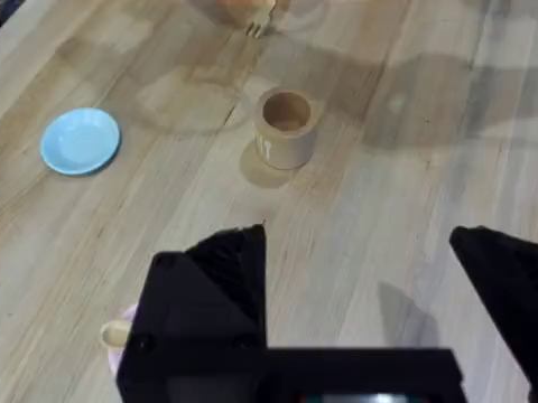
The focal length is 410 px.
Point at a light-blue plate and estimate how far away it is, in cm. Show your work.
Pixel: (82, 136)
Edges: (40, 142), (119, 142)
Span in the image = 119 - 40 = 79 px
Physical span ≈ 7.9 cm
Distance from the camera = focal length · physical span / span in the image = 410 · 7.9 / 79 = 41.0 cm
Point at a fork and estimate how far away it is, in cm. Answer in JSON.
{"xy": [259, 24], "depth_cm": 48.3}
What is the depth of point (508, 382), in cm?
32.3
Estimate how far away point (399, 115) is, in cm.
43.2
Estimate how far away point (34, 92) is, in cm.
45.5
